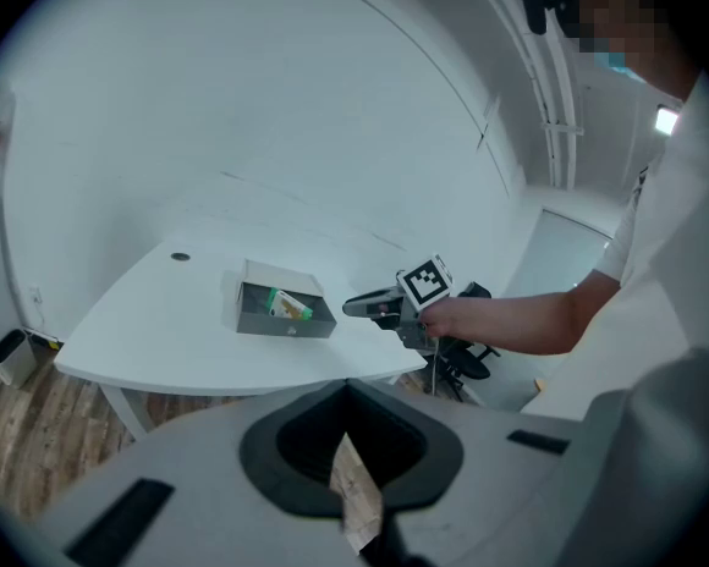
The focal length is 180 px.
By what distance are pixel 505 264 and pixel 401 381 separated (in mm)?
1715

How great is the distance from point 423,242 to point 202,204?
1143mm

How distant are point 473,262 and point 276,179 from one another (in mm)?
1677

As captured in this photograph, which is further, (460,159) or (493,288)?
(493,288)

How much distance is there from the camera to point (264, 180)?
59.0 cm

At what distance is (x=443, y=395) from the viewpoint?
5.148ft

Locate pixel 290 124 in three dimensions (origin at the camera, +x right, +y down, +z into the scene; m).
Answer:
(-0.224, -0.586, 0.532)

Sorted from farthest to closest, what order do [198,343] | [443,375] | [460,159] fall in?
[443,375] > [460,159] > [198,343]

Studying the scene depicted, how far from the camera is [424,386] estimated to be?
161.9 centimetres

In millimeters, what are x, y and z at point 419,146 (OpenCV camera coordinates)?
(339, -701, 801)

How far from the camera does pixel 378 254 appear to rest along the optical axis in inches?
39.16

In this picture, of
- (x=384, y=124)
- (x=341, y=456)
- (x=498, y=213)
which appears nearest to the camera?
(x=384, y=124)

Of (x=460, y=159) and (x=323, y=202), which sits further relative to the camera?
(x=460, y=159)

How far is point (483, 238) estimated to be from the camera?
4.773ft

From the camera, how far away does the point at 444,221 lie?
112.1cm

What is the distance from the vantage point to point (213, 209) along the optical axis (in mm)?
543

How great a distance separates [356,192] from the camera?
77.8cm

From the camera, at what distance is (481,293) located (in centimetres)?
169.6

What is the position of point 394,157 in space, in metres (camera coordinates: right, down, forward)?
(0.192, -0.597, 0.774)

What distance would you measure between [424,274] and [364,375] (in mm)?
259

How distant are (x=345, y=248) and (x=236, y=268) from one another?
0.49 m

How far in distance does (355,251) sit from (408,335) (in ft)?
2.17

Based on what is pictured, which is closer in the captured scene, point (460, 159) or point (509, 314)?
point (509, 314)
